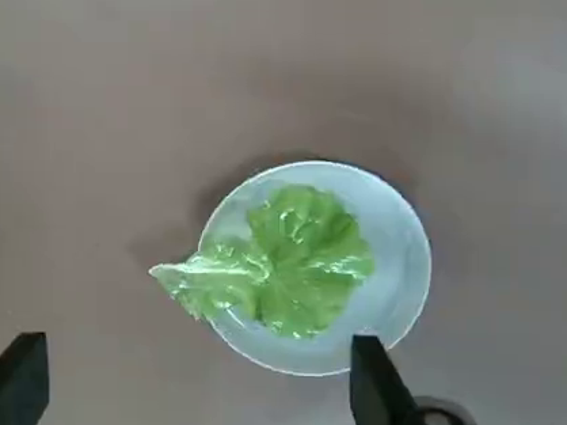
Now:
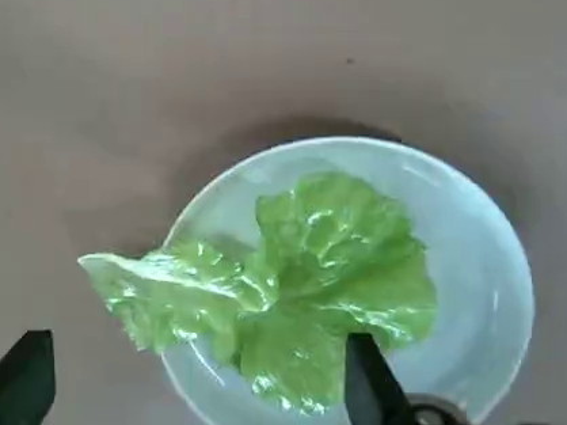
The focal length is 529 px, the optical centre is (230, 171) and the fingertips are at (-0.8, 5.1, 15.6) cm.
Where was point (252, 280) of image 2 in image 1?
[254, 260]
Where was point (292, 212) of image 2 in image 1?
[269, 214]
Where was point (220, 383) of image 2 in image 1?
[250, 331]
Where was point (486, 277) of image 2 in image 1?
[398, 230]
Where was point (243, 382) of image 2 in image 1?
[266, 327]
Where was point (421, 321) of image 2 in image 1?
[366, 264]
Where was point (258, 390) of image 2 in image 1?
[276, 330]
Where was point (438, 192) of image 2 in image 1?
[357, 184]
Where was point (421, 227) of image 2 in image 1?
[350, 206]
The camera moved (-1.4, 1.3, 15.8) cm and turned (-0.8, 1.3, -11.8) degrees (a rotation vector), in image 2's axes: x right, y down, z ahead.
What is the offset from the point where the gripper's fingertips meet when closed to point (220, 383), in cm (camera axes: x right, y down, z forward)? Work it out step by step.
Same point in image 1: (250, 331)
Lens distortion: small
Without the rotation = (250, 331) rotated by (0.8, -1.3, 11.8) degrees = (206, 323)
Disparity in y = 323 - 383 = -60 px
Pixels from centre = 323 - 171 = 152 px
Depth = (focal length * move down - pixels from centre * move ahead) / disparity = (529 * 1.3 - 152 * 15.8) / (-60) = (687.7 - 2401.6) / (-60) = -1713.9 / (-60) = 28.6 cm
Right of the camera = (x - centre x) * depth / focal length = (220 - 230) * 28.6 / 529 = -0.5 cm
Down from the camera = (y - centre y) * depth / focal length = (383 - 171) * 28.6 / 529 = 11.5 cm
From the fingertips = (right, down, depth) - fingertips = (-0.5, 11.5, 28.6) - (-0.8, 5.1, 15.6) = (0.3, 6.4, 13.0) cm
Would closing now pinch that exact spot? no
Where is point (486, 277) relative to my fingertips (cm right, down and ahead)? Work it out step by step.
Same point in image 1: (398, 230)
Lens distortion: small
Without the rotation = (398, 230) rotated by (0.8, -1.3, 11.8) degrees = (370, 254)
Disparity in x = 370 - 486 = -116 px
Pixels from centre = 370 - 230 = 140 px
Depth = (focal length * move right - pixels from centre * move ahead) / disparity = (529 * (-1.4) - 140 * 15.8) / (-116) = (-740.6 - 2212) / (-116) = -2952.6 / (-116) = 25.5 cm
Right of the camera = (x - centre x) * depth / focal length = (486 - 230) * 25.5 / 529 = 12.3 cm
Down from the camera = (y - centre y) * depth / focal length = (277 - 171) * 25.5 / 529 = 5.1 cm
From the fingertips = (right, down, depth) - fingertips = (12.3, 5.1, 25.5) - (-0.8, 5.1, 15.6) = (13.1, 0.0, 9.9) cm
Would closing now pinch that exact spot? no
